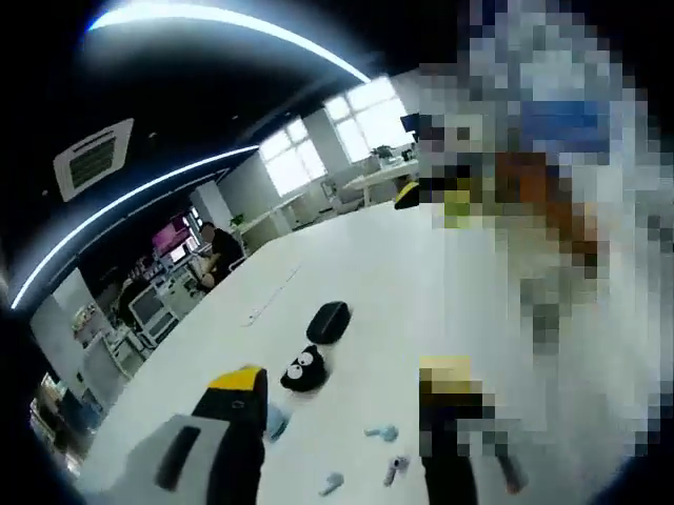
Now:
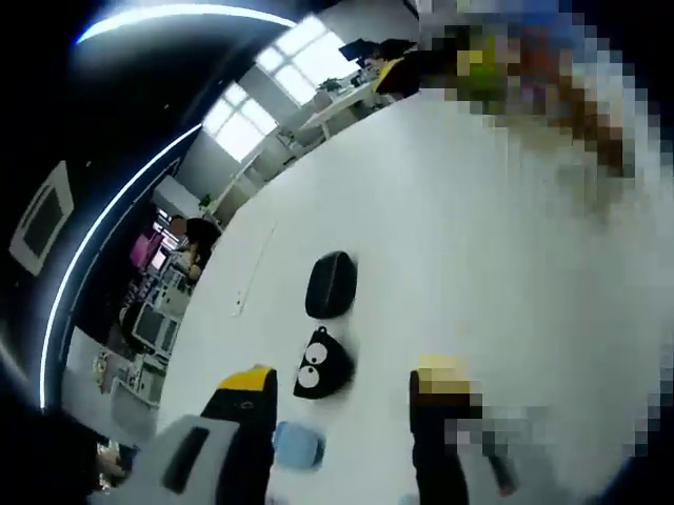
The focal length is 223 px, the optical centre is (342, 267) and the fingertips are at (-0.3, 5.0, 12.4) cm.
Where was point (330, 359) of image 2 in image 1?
[313, 365]
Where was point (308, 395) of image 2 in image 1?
[290, 386]
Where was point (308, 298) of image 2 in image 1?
[309, 327]
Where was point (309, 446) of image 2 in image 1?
[276, 423]
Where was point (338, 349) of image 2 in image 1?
[320, 363]
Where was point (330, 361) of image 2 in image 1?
[313, 366]
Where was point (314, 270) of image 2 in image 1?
[319, 310]
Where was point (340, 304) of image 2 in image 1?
[331, 337]
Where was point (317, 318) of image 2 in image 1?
[312, 341]
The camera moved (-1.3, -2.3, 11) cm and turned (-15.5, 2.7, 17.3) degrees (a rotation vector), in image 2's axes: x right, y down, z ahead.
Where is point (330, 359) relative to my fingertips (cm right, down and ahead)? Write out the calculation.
Match in image 1: (313, 365)
Lens distortion: too large to triangulate
Depth ≈ 19.6 cm
Right of the camera ≈ -1.1 cm
Down from the camera ≈ 8.7 cm
Offset = (right, down, depth) - fingertips = (-1.1, 8.7, 19.6) - (-0.3, 5.0, 12.4) = (-0.8, 3.7, 7.2) cm
Between the fingers? no
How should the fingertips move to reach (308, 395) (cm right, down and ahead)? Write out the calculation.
Match in image 1: (290, 386)
Lens distortion: large, but it has little effect on this depth
With the camera's turn undone = (290, 386) rotated by (15.5, -2.7, -17.3) degrees = (311, 328)
Parallax in y = 328 - 395 = -67 px
Pixels from centre = 328 - 267 = 61 px
Depth = (focal length × move down - pixels from centre × move ahead) / parallax = (223 × (-2.3) - 61 × 11) / (-67) = (-512.9 - 671) / (-67) = -1183.9 / (-67) = 17.7 cm
Right of the camera ≈ -3.1 cm
Down from the camera ≈ 11.7 cm
Offset = (right, down, depth) - fingertips = (-3.1, 11.7, 17.7) - (-0.3, 5.0, 12.4) = (-2.8, 6.7, 5.3) cm
Between the fingers? no
